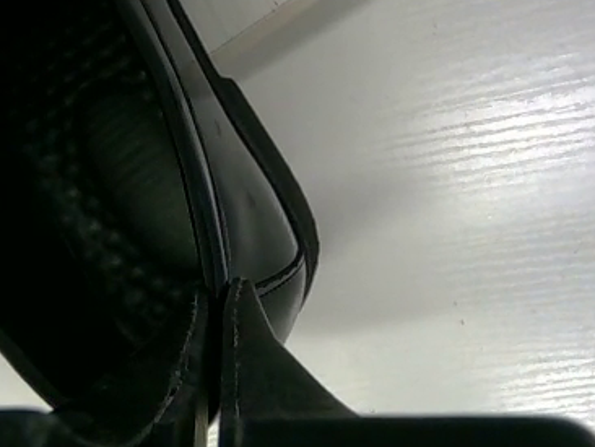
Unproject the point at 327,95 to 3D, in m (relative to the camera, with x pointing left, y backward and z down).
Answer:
(-0.012, -0.268, -0.053)

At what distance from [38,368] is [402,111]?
171 mm

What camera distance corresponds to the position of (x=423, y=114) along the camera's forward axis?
10.35 inches

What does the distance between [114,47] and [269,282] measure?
8.8 centimetres

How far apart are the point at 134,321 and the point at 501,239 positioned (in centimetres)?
15.0

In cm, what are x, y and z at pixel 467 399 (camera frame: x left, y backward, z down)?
(-6.8, -26.7, 7.1)

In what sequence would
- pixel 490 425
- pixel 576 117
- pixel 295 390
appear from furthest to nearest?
1. pixel 576 117
2. pixel 295 390
3. pixel 490 425

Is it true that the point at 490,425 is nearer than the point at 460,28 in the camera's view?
Yes

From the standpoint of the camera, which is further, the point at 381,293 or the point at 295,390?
the point at 381,293

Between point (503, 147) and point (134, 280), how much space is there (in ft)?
0.505

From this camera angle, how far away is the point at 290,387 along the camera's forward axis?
86 millimetres

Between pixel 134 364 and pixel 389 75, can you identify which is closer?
pixel 134 364

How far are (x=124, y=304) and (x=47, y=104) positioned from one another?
2.60 inches

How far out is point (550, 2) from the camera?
25.3 centimetres

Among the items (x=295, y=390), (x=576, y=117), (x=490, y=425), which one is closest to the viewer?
(x=490, y=425)

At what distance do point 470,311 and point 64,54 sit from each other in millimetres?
181

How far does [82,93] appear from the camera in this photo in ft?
0.630

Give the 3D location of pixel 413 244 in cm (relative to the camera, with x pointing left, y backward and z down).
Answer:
(-4.7, -26.7, 0.9)

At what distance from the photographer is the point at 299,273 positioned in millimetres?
181

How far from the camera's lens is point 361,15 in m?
0.264

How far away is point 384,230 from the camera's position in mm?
268

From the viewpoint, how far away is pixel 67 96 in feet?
0.631

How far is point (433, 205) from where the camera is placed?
26.5 centimetres
